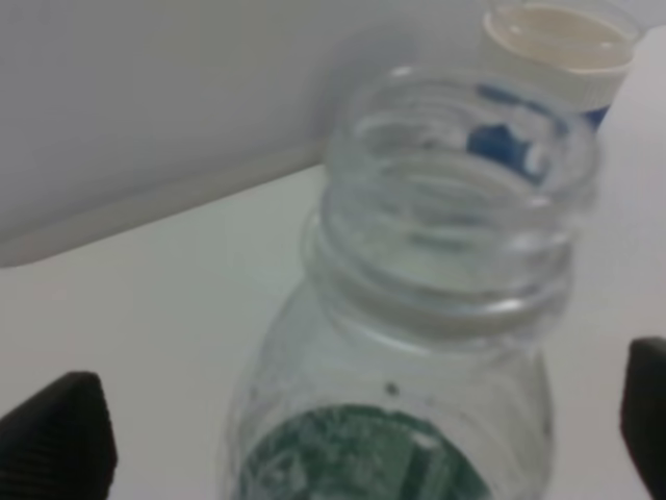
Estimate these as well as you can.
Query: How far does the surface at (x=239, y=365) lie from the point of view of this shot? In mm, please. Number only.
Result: 236
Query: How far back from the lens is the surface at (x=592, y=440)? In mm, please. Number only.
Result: 222
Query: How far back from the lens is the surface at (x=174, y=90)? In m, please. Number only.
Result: 0.292
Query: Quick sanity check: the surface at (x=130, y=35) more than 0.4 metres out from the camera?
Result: No
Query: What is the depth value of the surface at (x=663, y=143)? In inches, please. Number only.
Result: 16.0
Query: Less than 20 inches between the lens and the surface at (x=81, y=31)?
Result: Yes
